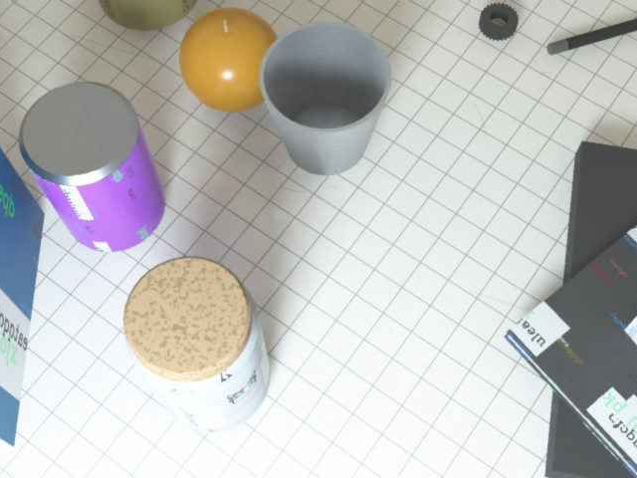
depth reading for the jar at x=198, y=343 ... 48.7 cm
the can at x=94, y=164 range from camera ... 55.3 cm
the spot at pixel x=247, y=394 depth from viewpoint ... 55.0 cm
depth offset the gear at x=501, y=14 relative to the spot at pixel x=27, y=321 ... 9.9 cm
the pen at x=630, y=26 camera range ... 71.1 cm
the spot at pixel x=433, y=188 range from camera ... 66.6 cm
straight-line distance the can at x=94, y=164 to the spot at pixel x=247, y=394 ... 16.6 cm
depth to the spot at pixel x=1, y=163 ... 57.5 cm
